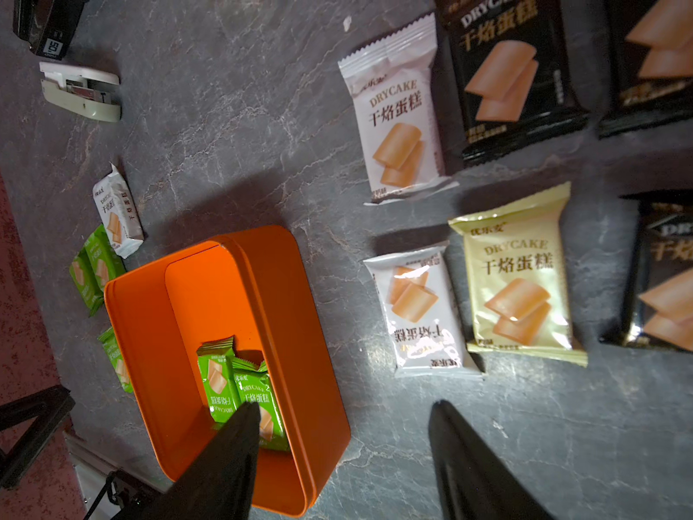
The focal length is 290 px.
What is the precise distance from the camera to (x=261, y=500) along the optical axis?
0.727 feet

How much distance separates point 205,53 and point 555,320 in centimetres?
29.9

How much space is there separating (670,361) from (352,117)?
206 millimetres

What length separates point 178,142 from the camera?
10.55 inches

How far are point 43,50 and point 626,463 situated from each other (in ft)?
1.933

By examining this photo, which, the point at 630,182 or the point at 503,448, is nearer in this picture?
the point at 630,182

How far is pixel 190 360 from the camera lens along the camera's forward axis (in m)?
0.323

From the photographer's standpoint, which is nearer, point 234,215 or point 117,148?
point 234,215

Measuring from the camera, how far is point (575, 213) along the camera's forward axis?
0.148m

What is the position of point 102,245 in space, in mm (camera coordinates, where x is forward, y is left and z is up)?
(344, 293, 16)

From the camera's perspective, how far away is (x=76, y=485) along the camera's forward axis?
60.3 cm

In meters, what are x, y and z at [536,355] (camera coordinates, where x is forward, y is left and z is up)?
(0.162, -0.103, -0.048)

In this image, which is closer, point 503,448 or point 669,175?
point 669,175

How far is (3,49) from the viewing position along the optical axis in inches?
15.50

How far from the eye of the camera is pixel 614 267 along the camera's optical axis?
145 millimetres

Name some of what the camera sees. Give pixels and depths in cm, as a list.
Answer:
- box (290, 315): 20.3 cm

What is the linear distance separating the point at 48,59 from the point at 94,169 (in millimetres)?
122

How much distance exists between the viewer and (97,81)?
0.988 ft
